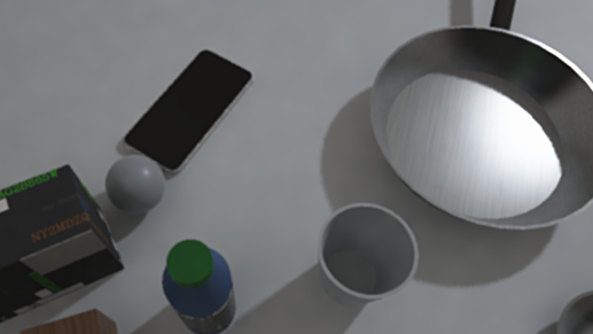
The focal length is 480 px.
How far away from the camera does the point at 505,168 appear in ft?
1.721

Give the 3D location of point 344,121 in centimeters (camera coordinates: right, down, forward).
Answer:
(5.1, -4.9, 54.2)

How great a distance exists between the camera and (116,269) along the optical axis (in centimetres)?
43.2

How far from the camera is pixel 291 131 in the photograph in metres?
0.530

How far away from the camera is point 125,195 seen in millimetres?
427

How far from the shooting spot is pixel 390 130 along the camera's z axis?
53.6 centimetres

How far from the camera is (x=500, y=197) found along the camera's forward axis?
507 millimetres

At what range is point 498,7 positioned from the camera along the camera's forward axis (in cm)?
57.4

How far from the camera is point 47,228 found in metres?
0.348

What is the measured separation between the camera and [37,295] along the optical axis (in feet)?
1.303
